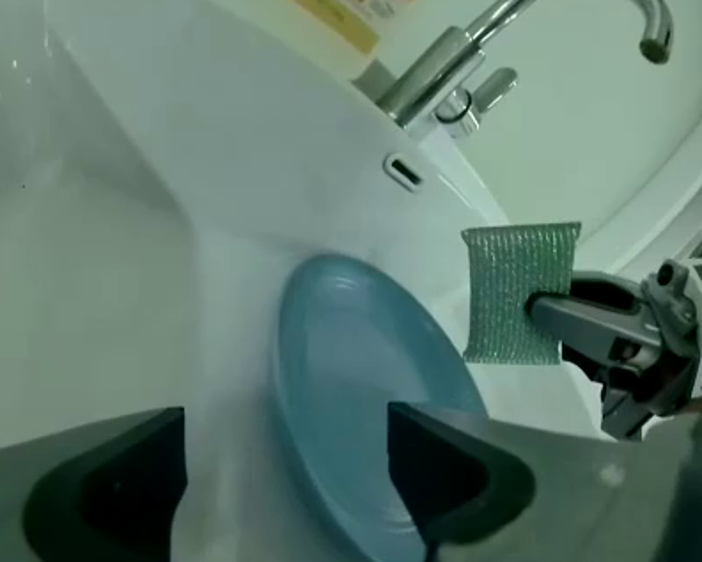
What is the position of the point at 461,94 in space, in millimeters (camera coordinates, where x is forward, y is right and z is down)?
(233, 117, -178)

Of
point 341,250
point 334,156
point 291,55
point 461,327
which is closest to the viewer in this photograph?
point 291,55

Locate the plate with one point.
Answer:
(362,415)

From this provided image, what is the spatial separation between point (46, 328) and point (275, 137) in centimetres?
16.6

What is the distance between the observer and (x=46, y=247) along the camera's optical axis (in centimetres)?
7.5

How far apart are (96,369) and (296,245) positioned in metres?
0.166

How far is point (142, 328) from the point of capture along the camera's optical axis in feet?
0.358

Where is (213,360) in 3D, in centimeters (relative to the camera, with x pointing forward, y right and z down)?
(13.5, -7.6, 4.7)

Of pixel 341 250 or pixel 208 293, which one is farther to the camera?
pixel 341 250

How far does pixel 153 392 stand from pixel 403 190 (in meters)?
0.237

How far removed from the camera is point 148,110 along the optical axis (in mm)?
105

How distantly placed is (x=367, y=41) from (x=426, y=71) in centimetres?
8.2

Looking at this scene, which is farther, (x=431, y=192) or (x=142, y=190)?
(x=431, y=192)

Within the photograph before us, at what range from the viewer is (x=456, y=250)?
33.4 centimetres

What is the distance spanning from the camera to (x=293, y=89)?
0.139 metres

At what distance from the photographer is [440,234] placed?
11.78 inches

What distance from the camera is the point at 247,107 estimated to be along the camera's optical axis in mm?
133

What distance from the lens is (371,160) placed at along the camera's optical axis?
0.200 m
